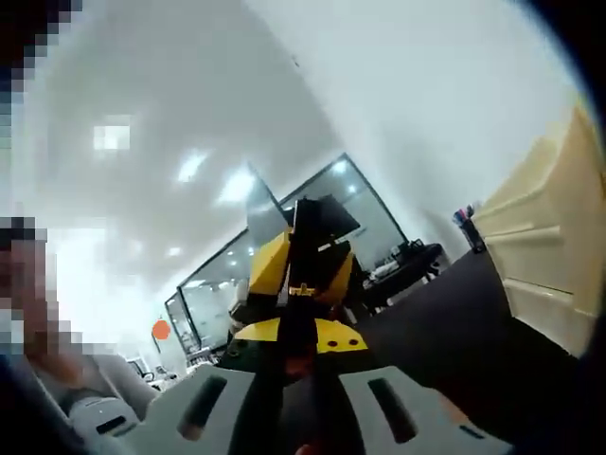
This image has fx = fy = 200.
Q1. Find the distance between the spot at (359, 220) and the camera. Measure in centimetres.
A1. Approx. 250.6 centimetres

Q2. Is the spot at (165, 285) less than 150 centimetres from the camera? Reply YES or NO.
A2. NO

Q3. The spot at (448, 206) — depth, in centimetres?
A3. Approx. 68.7 centimetres

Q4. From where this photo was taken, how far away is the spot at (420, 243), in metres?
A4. Approx. 1.222 metres

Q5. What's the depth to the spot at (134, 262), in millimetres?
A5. Approx. 2793 millimetres

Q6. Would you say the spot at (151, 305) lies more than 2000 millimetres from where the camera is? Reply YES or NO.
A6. YES

